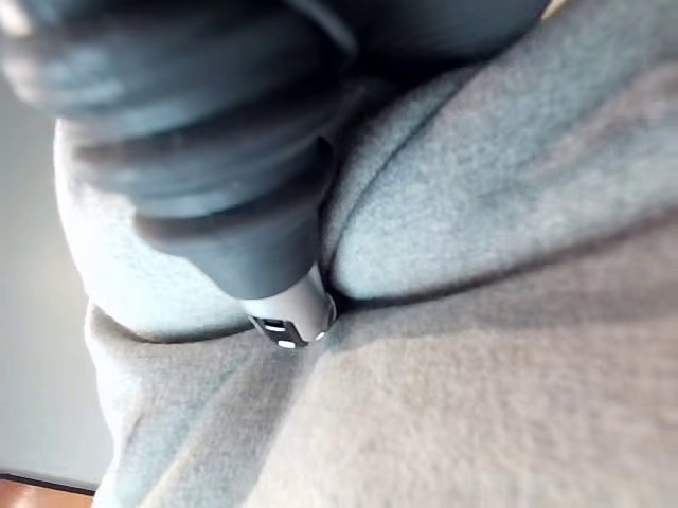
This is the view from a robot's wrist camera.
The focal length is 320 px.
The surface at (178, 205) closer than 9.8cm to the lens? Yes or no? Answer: Yes
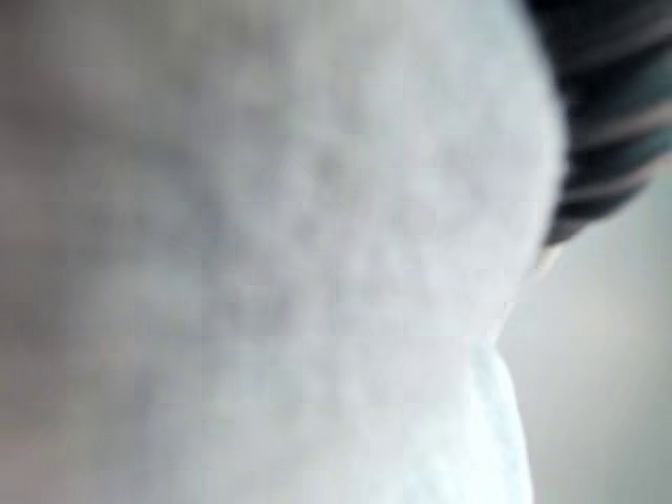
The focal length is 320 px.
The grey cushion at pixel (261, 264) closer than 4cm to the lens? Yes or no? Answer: No
